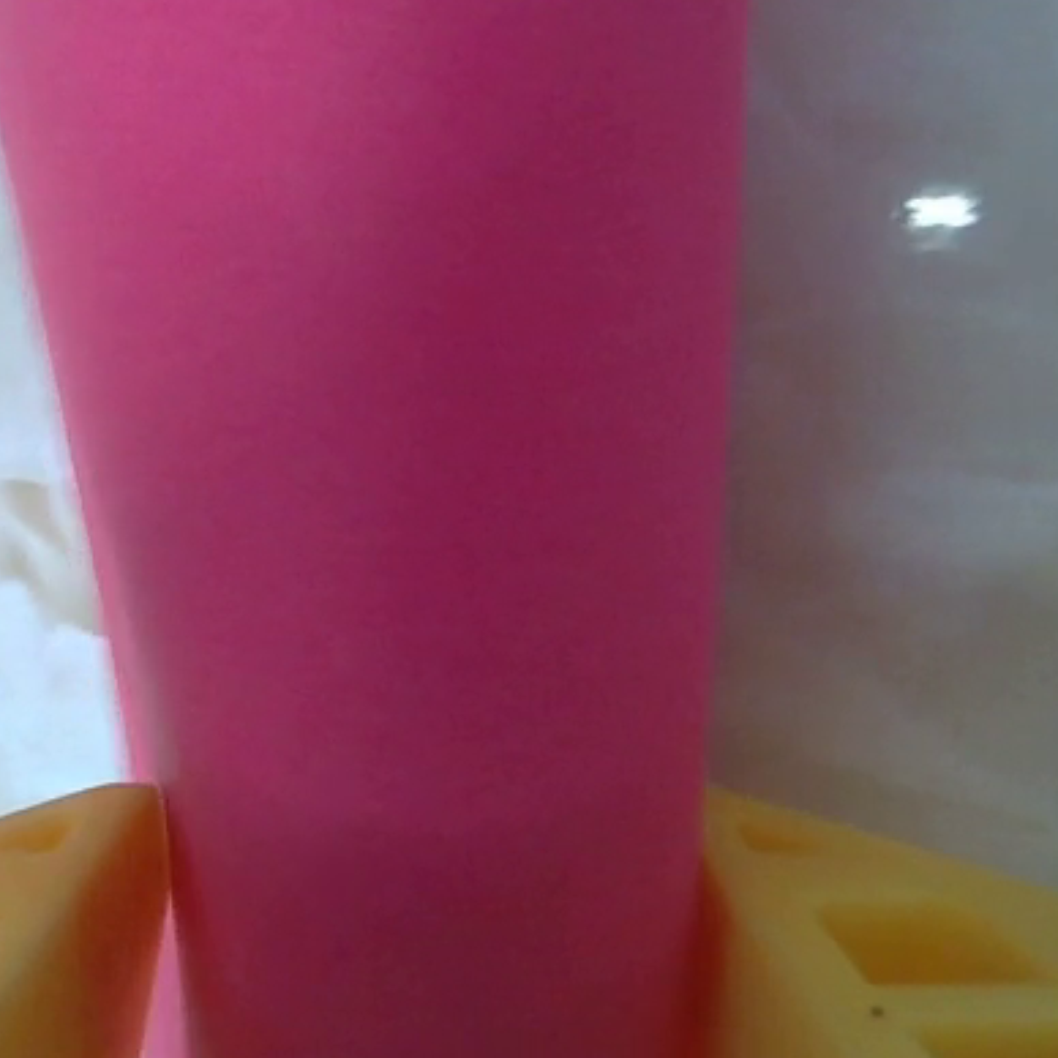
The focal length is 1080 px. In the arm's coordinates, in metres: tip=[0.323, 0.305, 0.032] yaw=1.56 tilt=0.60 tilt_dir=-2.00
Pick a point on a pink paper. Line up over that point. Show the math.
Pink paper: pixel (364, 50)
Spot straight below the gripper: (406, 834)
Gap right in the image ~ 0.008 m (measured parallel to the ground, though from here the point appears left of the landing spot)
Gap up in the image ~ 0.062 m
Image right, in the arm's axes = (cos(yaw), sin(yaw)) = (cos(1.56), sin(1.56)) = (0.011, 1.000)
Image up, in the arm's axes = (-sin(yaw), cos(yaw)) = (-1.000, 0.011)
Move = gap right * image right + gap up * image up = 0.008 * (0.011, 1.000) + 0.062 * (-1.000, 0.011) = (-0.062, 0.009) m
New position = tip + move = (0.323, 0.305) + (-0.062, 0.009) = (0.261, 0.314) m
Length of the move = sqrt((-0.062)**2 + 0.009**2) = 0.063 m
Lined up already (within 0.02 m)? 0.063 >= 0.02, so no
